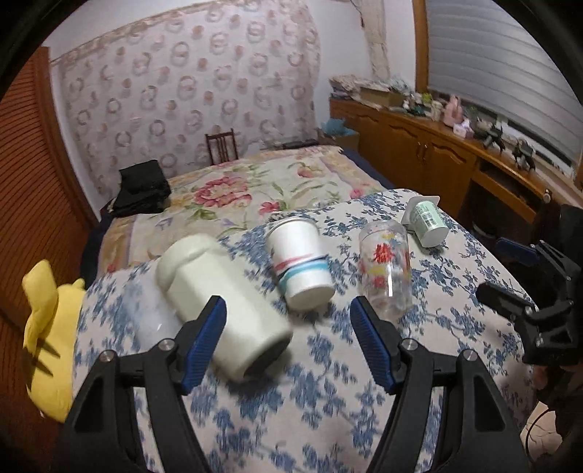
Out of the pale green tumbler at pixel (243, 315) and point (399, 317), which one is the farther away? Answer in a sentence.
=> In this photo, of the pale green tumbler at pixel (243, 315) and point (399, 317), the more distant one is point (399, 317).
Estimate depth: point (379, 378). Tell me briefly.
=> Point (379, 378) lies at roughly 2.8 inches from the camera.
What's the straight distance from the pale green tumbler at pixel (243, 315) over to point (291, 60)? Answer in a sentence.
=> Going straight from the pale green tumbler at pixel (243, 315) to point (291, 60) covers 81.6 inches.
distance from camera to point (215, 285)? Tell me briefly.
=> Looking through the camera, point (215, 285) is about 7.0 inches away.
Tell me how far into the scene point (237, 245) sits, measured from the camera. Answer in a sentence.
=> Relative to the camera, point (237, 245) sits at a depth of 12.8 inches.
